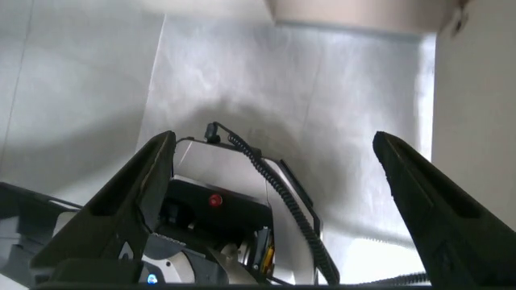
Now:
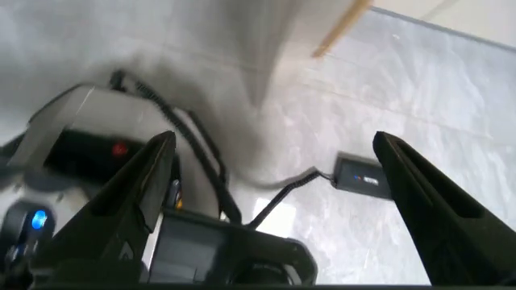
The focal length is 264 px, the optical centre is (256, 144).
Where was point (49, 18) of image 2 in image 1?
[195, 106]
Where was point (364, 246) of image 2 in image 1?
out of view
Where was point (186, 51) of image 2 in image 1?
[324, 126]
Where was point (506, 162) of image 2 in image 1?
out of view
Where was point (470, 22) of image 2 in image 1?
out of view
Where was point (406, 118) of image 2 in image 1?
out of view
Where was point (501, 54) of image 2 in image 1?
out of view
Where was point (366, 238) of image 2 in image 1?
out of view
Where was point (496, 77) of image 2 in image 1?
out of view
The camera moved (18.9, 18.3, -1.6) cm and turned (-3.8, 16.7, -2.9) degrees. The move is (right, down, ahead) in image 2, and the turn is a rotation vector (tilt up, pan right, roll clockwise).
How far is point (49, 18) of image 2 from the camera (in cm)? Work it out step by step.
Match in image 1: (195, 106)
Lens distortion: small
Corrected for the turn = (195, 106) rotated by (3.8, -16.7, 2.9) degrees = (107, 76)
Parallax in x = 107 - 49 = 58 px
Pixels from centre = 107 - 256 = -149 px
Depth = (focal length * move right - pixels from centre * move ahead) / parallax = (264 * 18.9 - (-149) * (-1.6)) / 58 = (4989.6 - 238.4) / 58 = 4751.2 / 58 = 81.9 cm
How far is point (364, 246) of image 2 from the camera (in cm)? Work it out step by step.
Match in image 1: out of view, so can't triangulate
Depth by eye ~ 84.9 cm
